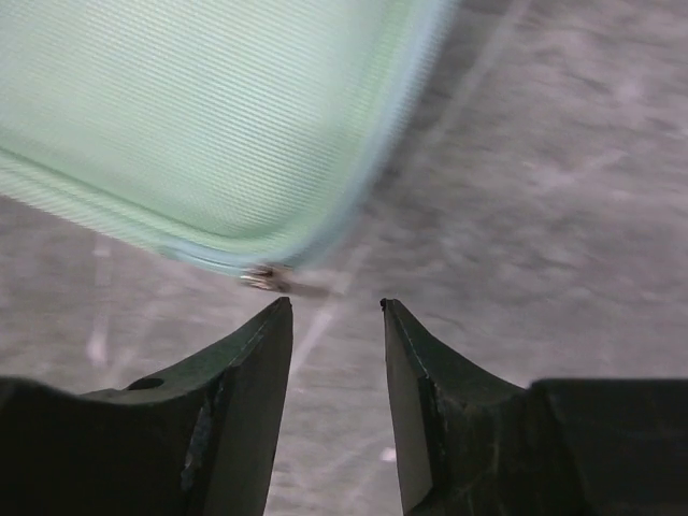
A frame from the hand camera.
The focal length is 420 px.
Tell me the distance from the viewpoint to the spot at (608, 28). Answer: 7.9 inches.
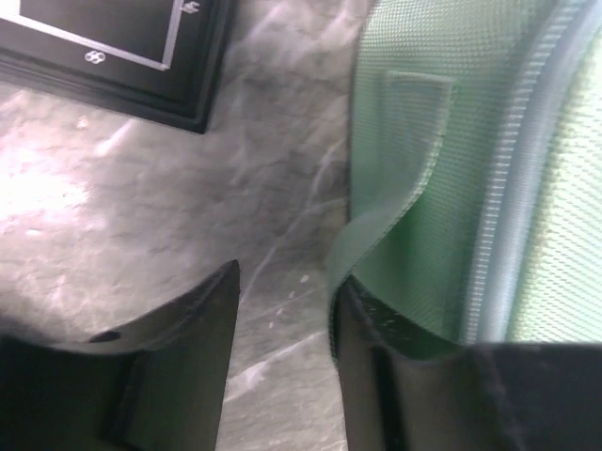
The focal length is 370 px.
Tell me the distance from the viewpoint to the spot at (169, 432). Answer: 2.9 inches.
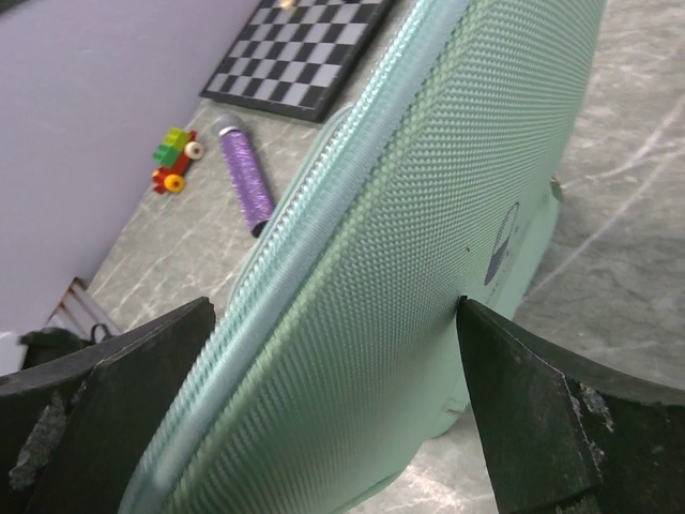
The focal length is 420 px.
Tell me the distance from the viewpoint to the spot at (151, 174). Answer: 30.9 inches.
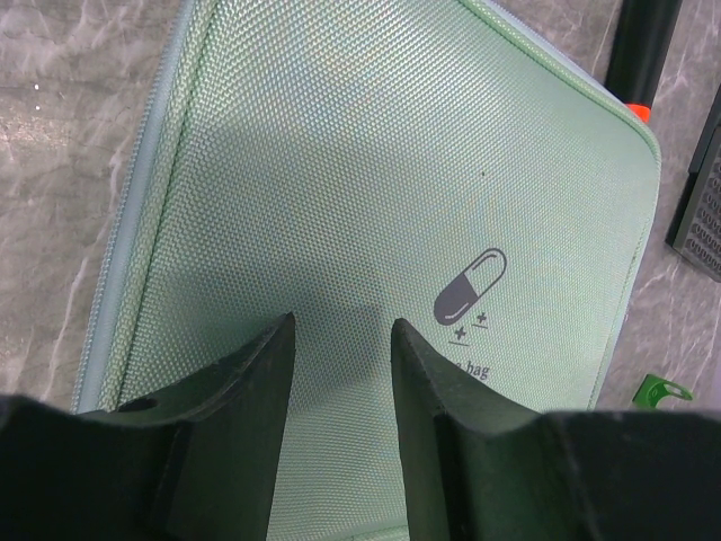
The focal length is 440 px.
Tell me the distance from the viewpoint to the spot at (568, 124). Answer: 7.5 inches.
